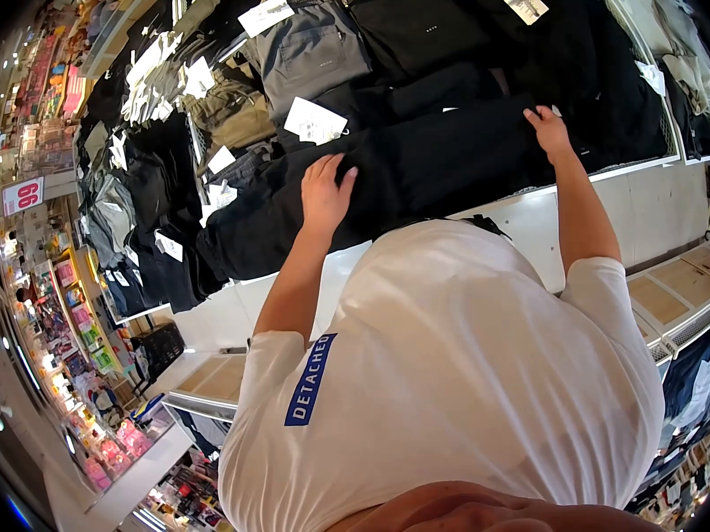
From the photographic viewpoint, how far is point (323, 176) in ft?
1.55

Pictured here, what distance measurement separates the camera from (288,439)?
21.1 cm

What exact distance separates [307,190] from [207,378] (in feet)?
5.58

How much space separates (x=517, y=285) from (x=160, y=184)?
94.4 cm

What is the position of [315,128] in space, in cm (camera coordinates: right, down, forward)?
(-8.2, -28.4, 51.3)

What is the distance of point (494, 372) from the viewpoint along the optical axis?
0.634 ft

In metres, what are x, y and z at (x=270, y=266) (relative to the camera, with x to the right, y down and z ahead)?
(-0.212, 0.001, 0.666)

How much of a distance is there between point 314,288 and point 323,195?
0.16 meters

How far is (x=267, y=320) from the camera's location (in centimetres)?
43.1

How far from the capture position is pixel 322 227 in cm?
46.6

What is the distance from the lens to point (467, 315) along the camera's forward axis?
0.25 meters

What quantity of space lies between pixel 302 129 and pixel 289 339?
1.360 feet

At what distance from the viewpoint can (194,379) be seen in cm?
161.3

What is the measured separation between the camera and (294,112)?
1.622 feet

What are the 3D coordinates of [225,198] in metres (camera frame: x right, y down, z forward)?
(-0.344, -0.178, 0.656)

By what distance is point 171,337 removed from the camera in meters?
2.09

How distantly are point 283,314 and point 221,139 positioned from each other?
0.63 m

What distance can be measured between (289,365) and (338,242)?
334 mm
